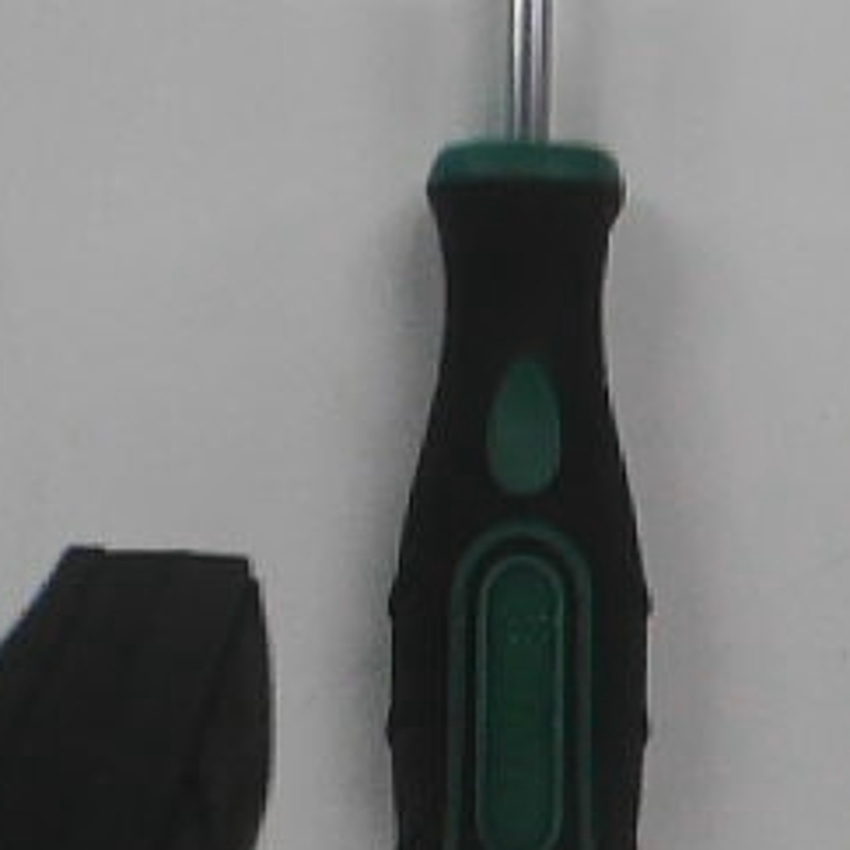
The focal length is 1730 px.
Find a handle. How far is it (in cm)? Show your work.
Location: (522, 603)
Endpoints: (396, 588), (645, 595)
Span in pixels = sqrt((645 - 396)**2 + (595 - 588)**2) = 249 px
Actual span ~ 3.2 cm
Distance = focal length * actual span / span in pixels = 1730 * 3.2 / 249 = 22.2 cm
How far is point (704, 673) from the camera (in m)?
0.230
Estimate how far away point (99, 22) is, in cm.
23.3
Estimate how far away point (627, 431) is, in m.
0.233
